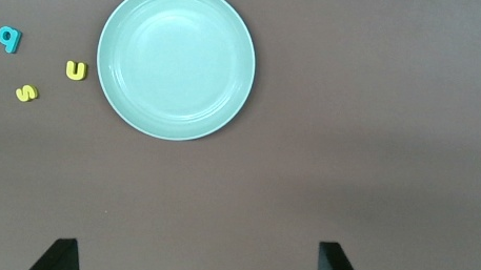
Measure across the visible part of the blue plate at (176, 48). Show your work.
True span: about 19.8 cm
Edges: (97, 61), (254, 61)
Span in the image = 254 - 97 = 157 px
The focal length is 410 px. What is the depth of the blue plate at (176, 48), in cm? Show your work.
Distance from the camera = focal length * true span / span in the image = 410 * 19.8 / 157 = 51.7 cm
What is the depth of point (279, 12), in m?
0.52
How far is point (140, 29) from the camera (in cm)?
52.5
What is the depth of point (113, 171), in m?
0.57
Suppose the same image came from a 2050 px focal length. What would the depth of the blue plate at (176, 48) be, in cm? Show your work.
Distance from the camera = focal length * true span / span in the image = 2050 * 19.8 / 157 = 258.5 cm
